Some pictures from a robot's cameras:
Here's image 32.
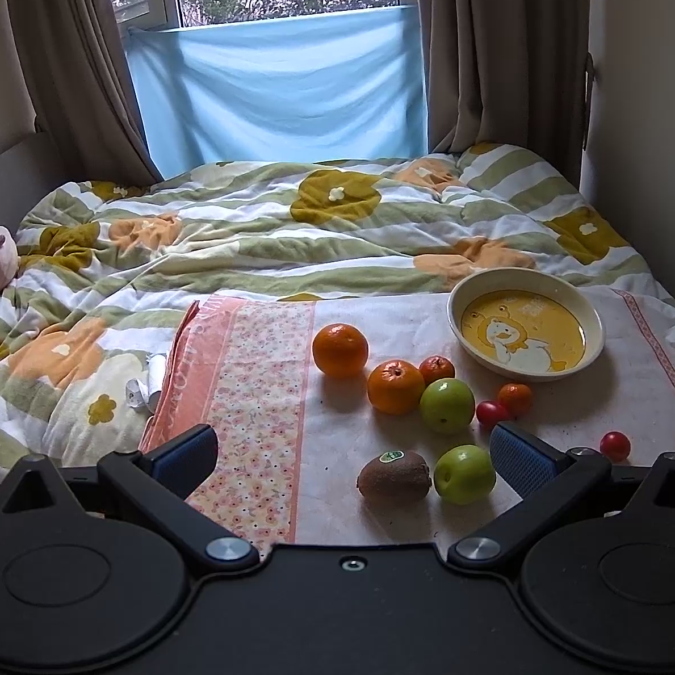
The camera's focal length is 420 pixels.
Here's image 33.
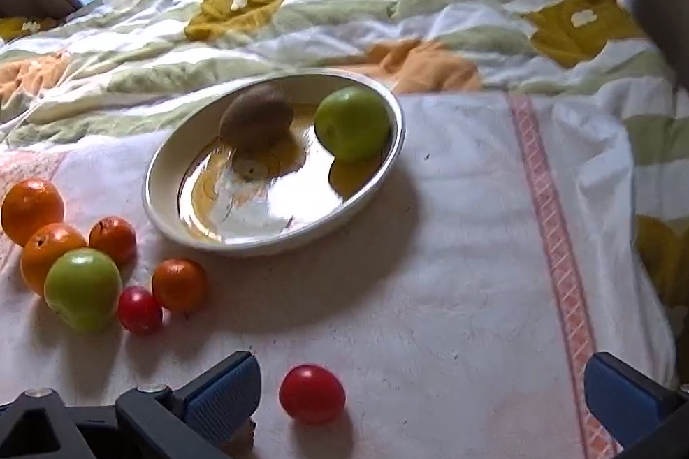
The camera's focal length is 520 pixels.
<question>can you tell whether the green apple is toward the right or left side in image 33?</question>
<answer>left</answer>
